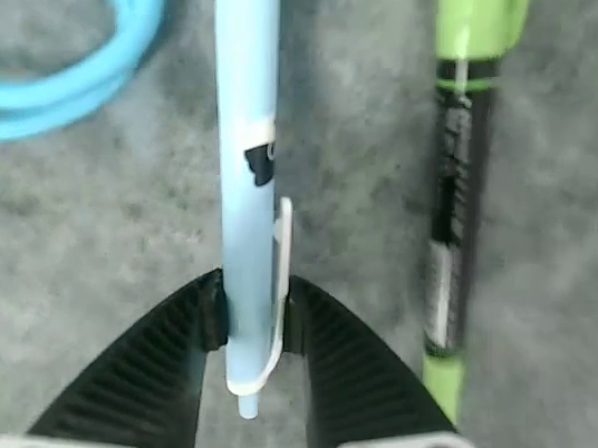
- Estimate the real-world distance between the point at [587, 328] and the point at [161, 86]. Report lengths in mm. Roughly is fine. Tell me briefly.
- A string stretched from the point at [587, 328] to the point at [161, 86] would measure 123 mm.
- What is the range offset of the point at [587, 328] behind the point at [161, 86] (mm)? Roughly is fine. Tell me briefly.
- The front-to-back separation from the point at [161, 86] back to the point at [587, 328] is 28 mm.
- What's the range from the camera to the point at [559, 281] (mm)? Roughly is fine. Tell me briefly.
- The distance between the lens and the point at [559, 281] is 128 mm.
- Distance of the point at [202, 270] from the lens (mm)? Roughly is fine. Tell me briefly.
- The range from the camera to the point at [202, 270] is 128 mm.
